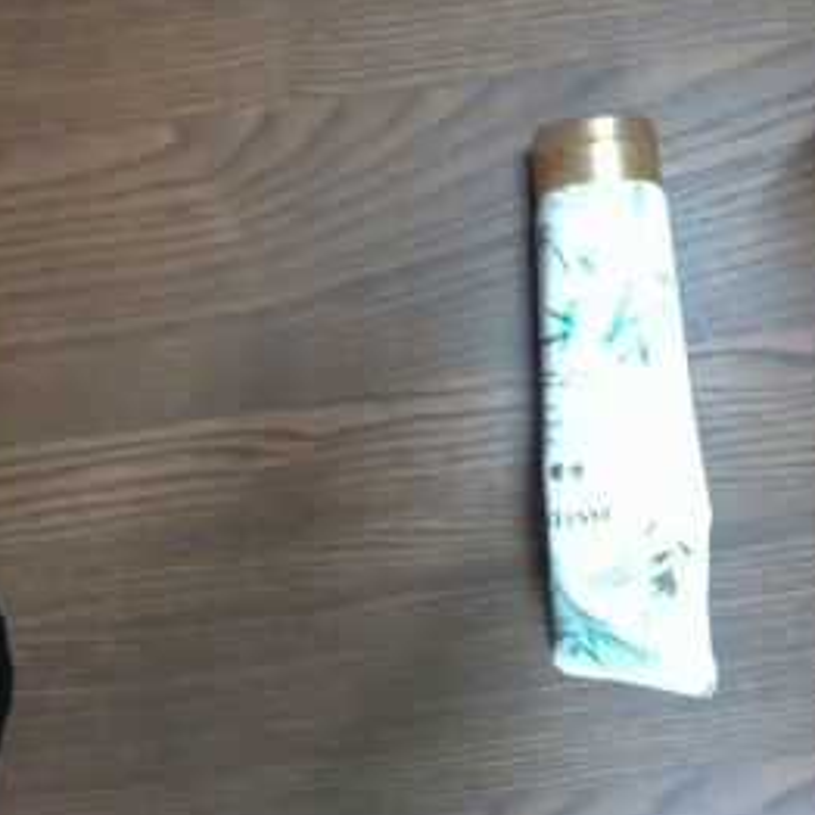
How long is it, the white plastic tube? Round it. 8in
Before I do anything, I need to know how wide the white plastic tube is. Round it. 2in
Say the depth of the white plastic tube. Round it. 14in
